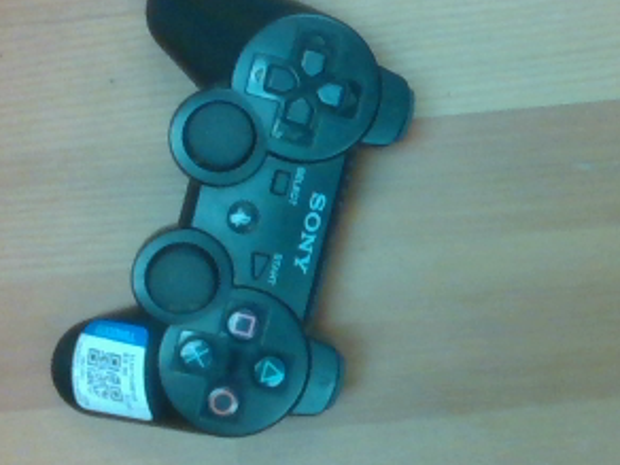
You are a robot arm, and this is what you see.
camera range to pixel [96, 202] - 16.8 inches
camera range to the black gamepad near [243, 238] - 15.3 inches
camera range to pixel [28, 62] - 16.8 inches
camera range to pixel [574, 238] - 16.2 inches
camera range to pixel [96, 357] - 15.3 inches
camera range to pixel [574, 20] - 16.1 inches
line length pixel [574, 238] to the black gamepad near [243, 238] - 4.2 inches
